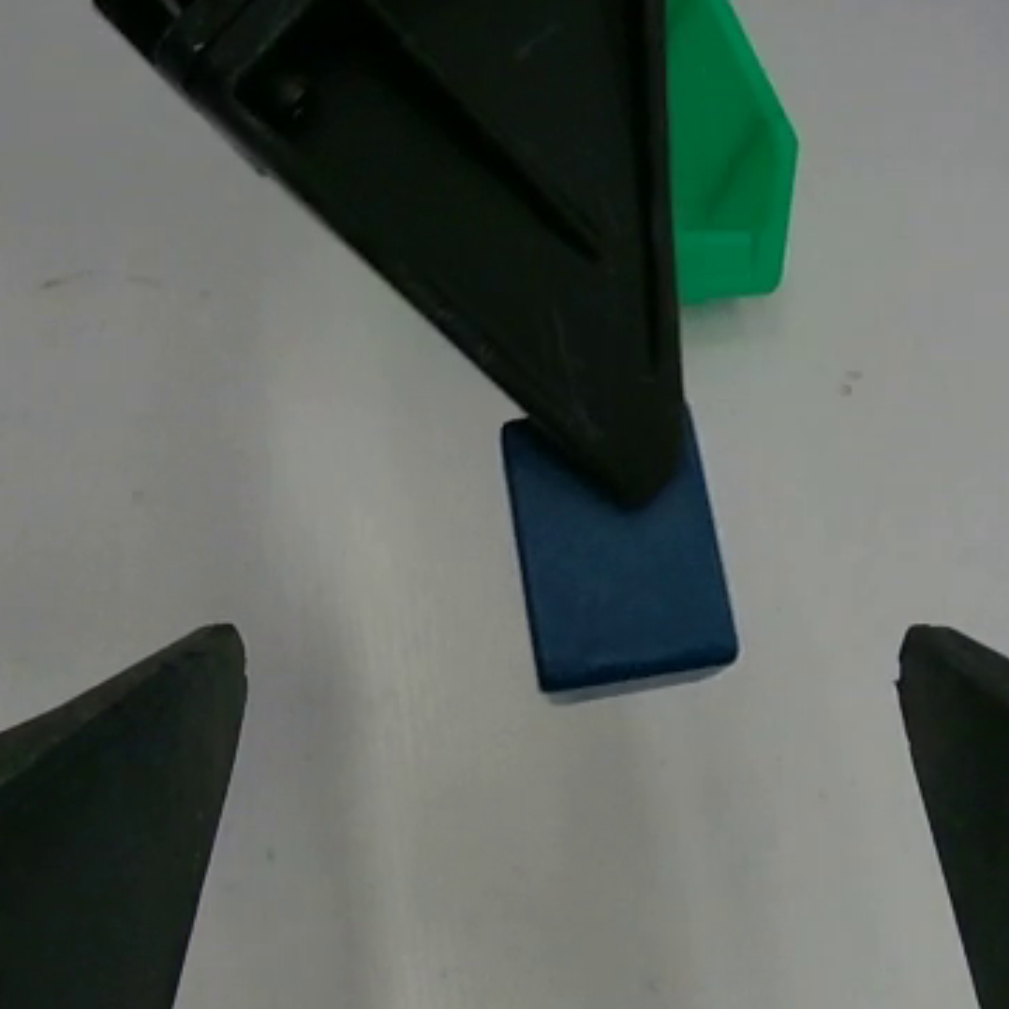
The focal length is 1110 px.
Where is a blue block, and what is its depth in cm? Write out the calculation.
Location: (630, 611)
Endpoints: (522, 565), (713, 533)
Size in pixels = sqrt((713 - 522)^2 + (565 - 533)^2) = 194 px
True size: about 2.9 cm
Depth = focal length * true size / size in pixels = 1110 * 2.9 / 194 = 16.6 cm
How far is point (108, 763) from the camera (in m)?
0.104
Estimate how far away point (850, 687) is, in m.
0.435
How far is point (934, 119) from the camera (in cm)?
62.4
